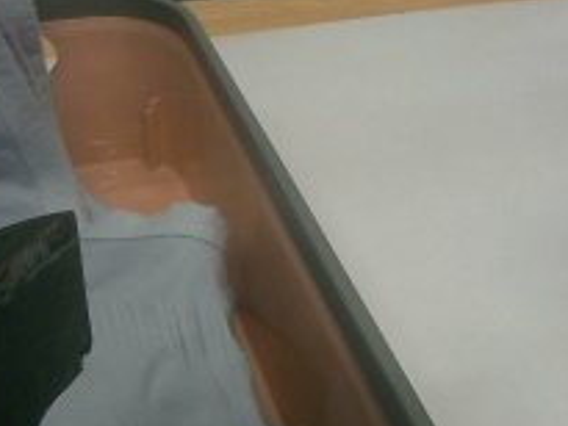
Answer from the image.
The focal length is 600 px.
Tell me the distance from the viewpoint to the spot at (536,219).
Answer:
Roughly 29.9 centimetres.
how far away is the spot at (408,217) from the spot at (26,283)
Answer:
Roughly 24.1 centimetres.
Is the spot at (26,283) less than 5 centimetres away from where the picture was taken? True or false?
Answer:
False.
